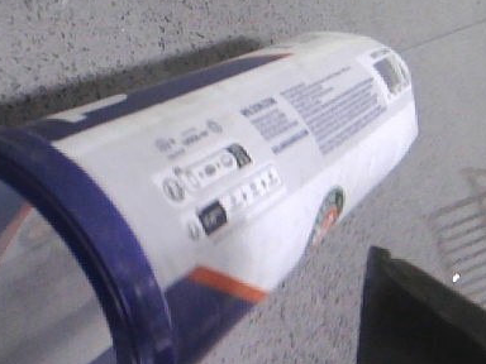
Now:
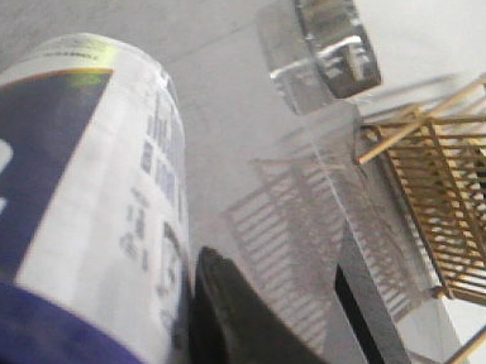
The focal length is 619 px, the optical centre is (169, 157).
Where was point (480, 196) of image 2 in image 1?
out of view
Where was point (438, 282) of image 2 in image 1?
out of view
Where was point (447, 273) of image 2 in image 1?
out of view
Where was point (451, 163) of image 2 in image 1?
out of view
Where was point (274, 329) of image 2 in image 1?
on the gripper
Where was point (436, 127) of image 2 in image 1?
out of view
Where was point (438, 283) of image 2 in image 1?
out of view
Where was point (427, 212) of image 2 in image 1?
out of view
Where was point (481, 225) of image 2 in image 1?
out of view
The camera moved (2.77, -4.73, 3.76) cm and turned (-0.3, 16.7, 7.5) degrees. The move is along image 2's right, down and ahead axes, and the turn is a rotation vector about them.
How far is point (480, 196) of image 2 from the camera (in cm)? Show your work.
Match in image 1: out of view, so can't triangulate
Estimated depth ≈ 120.6 cm
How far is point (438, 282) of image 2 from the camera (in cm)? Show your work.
Match in image 1: out of view, so can't triangulate
Estimated depth ≈ 137.2 cm
